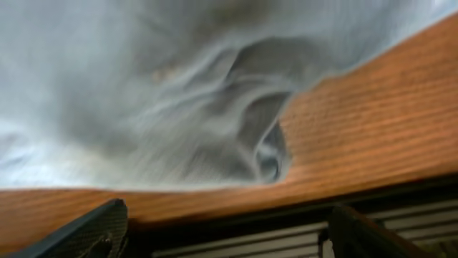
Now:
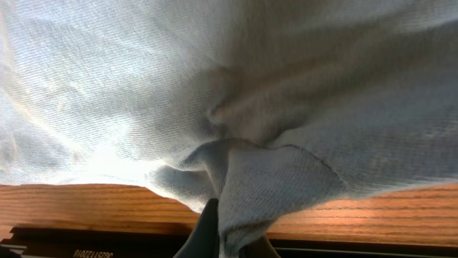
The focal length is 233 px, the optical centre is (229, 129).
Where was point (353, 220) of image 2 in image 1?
[287, 179]
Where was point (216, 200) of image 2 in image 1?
on the gripper
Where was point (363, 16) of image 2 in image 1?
out of view
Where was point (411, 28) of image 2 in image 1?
out of view
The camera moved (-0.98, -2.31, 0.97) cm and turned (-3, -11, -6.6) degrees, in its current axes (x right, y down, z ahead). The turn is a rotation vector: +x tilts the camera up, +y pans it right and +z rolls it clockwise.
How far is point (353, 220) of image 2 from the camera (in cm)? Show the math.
In image 1: (287, 179)
Lens distortion: small
Without the rotation = (287, 179) rotated by (3, 11, 6.6) degrees = (330, 179)
Shift in y = 179 - 220 = -41 px
Pixels from centre = 179 - 129 = 50 px
Depth = (focal length * move down - pixels from centre * move ahead) / shift = (233 * (-2.31) - 50 * 0.97) / (-41) = (-538.23 - 48.5) / (-41) = -586.73 / (-41) = 14.3 cm
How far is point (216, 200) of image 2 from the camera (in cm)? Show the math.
In image 1: it moves with the camera, so can't triangulate
Depth by eye ≈ 9.1 cm
